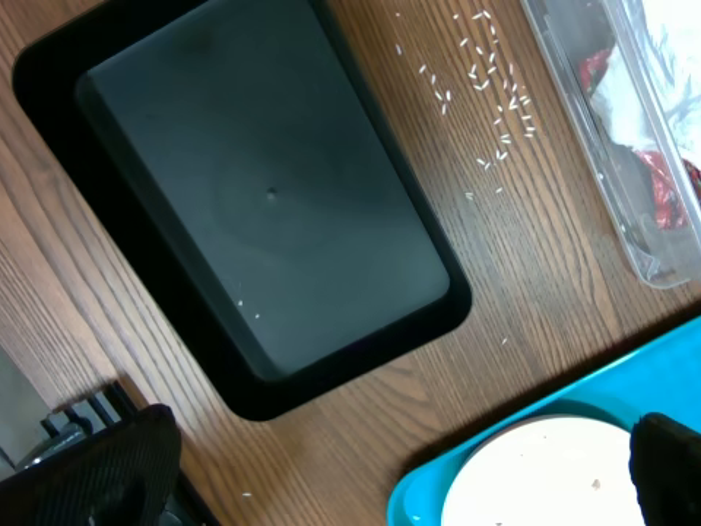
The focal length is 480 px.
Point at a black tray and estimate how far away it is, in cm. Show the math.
Position in the image: (310, 287)
Edges: (119, 247), (379, 114)
Span in the image = sqrt((379 - 119)^2 + (247 - 114)^2) = 292 px
Actual span ≈ 19.0 cm
Distance = focal length * actual span / span in the image = 480 * 19.0 / 292 = 31.2 cm
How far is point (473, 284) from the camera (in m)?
0.353
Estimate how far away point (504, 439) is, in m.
0.373
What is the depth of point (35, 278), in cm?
33.6
